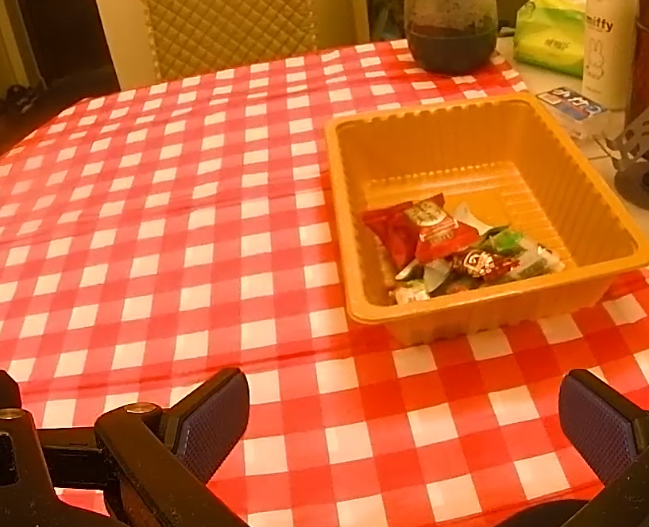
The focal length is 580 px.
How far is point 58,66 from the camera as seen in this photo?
3.18 metres

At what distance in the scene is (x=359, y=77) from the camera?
79.0cm

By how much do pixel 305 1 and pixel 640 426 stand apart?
1436mm

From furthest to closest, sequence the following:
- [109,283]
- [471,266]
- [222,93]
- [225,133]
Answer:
[222,93] > [225,133] > [109,283] > [471,266]

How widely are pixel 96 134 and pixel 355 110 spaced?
14.67 inches

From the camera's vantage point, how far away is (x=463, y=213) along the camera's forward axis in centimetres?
51.0

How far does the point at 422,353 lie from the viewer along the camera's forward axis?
0.42 metres

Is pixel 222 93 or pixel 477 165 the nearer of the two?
pixel 477 165

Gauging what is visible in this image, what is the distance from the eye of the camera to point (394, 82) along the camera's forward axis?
0.76 meters

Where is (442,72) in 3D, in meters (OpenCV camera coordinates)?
(0.154, -0.257, 0.758)

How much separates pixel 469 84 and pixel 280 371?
1.597ft

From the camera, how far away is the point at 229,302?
0.49 m

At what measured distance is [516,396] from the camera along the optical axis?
375 millimetres

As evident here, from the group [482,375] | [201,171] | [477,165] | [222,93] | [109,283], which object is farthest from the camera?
[222,93]

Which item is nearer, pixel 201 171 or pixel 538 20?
pixel 201 171

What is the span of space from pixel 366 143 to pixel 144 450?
1.677ft

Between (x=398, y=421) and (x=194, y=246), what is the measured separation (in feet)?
0.90

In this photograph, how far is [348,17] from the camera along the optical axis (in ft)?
5.19

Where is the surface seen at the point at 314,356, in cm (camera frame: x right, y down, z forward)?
(-0.8, 6.8, 43.3)

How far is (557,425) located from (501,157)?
1.030 feet

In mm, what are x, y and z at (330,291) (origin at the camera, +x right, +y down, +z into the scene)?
(4, 23, 483)

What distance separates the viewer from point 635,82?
1.788ft

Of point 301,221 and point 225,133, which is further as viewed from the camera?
point 225,133
